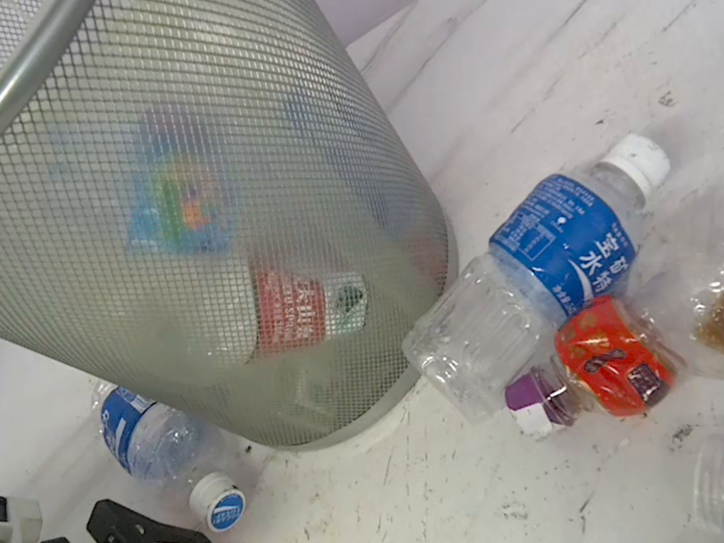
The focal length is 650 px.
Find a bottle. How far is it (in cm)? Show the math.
Pixel: (558, 257)
Opposite edges: (440, 391), (657, 144)
Apparent size = √((657 - 440)² + (391 - 144)²) = 329 px
True size ≈ 16.2 cm
Distance = focal length × true size / apparent size = 650 × 16.2 / 329 = 32.0 cm
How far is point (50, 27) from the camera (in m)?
0.194
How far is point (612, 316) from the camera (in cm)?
29.8
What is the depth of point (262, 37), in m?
0.259
